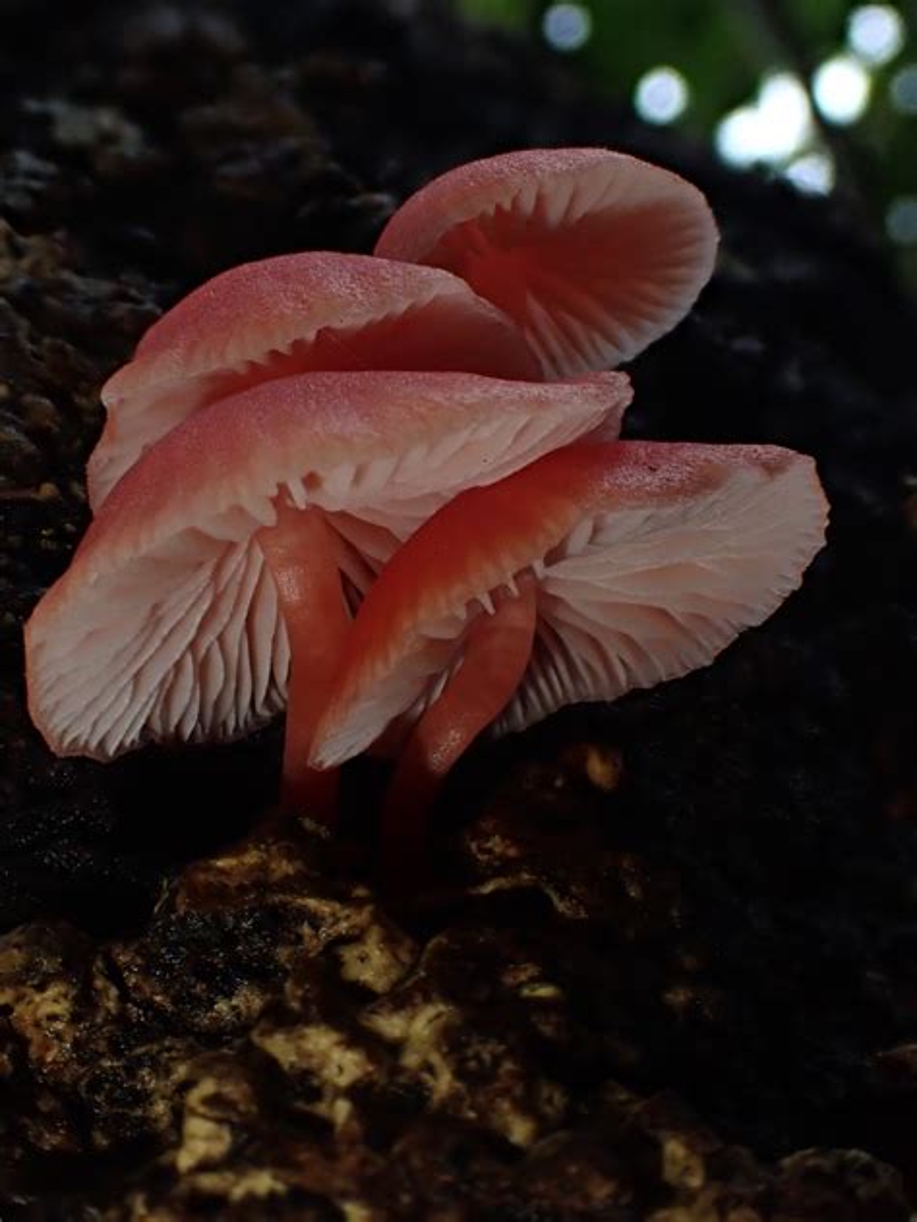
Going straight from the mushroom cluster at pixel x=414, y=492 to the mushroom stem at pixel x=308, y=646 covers 0.3 in.
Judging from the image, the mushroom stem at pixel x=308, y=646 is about 0.4 in long.
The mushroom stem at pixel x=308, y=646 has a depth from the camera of 2.4 in.
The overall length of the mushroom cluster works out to 1.0 in.
